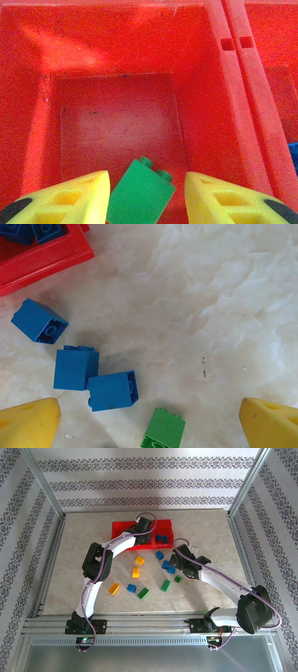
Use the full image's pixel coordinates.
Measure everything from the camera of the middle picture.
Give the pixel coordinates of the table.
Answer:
(209, 294)

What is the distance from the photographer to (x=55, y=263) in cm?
19.3

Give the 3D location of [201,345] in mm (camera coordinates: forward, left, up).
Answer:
(193, -55, -7)

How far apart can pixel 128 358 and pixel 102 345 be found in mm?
34

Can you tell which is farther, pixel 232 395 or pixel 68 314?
pixel 68 314

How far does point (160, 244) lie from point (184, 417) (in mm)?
194

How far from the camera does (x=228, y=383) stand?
0.184 metres

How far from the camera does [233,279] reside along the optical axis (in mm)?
197

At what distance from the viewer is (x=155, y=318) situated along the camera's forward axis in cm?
20.4

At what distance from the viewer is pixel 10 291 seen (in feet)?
0.673

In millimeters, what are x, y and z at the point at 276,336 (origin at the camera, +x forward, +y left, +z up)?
(183, -129, 2)

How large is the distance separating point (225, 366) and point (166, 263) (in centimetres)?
13.0

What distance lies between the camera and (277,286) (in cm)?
18.9

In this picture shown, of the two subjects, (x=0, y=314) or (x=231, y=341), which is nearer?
(x=231, y=341)

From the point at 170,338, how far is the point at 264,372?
0.325 feet

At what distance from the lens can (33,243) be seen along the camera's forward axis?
0.234 meters

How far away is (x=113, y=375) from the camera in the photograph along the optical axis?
0.170 m
